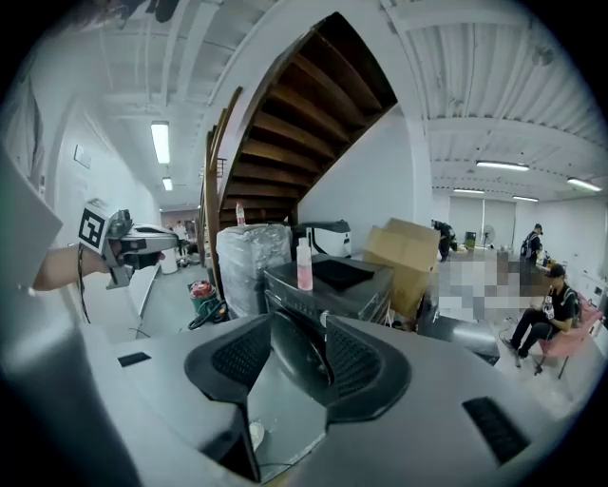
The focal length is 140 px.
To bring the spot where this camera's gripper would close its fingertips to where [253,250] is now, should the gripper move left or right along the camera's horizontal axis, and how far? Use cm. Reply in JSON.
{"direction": "left", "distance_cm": 37.7}

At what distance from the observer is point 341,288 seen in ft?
1.878

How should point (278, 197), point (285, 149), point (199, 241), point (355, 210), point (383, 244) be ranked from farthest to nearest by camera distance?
point (199, 241) > point (278, 197) > point (355, 210) > point (285, 149) > point (383, 244)

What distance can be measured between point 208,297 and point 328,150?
2.249 metres

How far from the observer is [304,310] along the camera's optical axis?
1.819ft

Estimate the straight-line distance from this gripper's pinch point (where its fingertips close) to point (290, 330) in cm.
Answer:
61.7

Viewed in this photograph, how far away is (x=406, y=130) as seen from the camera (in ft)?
3.732

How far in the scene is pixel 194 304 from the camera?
1.377 meters

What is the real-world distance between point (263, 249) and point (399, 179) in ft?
5.337

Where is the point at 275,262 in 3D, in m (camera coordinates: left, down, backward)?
(0.228, 0.143, -1.199)

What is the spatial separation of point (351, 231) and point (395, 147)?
46.20 inches

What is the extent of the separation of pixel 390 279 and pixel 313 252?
1035 mm

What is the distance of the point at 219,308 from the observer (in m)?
1.503

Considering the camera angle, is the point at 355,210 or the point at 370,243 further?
the point at 355,210

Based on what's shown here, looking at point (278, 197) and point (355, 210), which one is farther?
point (278, 197)

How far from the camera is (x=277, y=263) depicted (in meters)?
1.209

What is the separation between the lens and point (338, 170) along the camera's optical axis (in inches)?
69.41

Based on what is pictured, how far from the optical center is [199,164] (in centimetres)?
237.2

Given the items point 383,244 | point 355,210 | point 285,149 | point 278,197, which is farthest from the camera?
point 278,197

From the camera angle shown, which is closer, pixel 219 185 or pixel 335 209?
pixel 219 185

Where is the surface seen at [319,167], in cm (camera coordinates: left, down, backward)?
(-23.5, -107.1, -182.8)

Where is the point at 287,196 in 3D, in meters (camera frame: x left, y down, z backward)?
(0.229, -0.729, -2.060)

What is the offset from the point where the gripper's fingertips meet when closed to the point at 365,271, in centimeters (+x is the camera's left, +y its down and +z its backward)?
(-34.4, 8.8, -62.1)

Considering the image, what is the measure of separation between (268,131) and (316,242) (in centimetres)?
118.8

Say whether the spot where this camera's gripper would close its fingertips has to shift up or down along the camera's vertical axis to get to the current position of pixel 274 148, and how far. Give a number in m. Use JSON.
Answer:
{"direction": "up", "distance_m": 1.032}

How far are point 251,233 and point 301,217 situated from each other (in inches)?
56.93

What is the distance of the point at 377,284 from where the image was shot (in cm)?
57.8
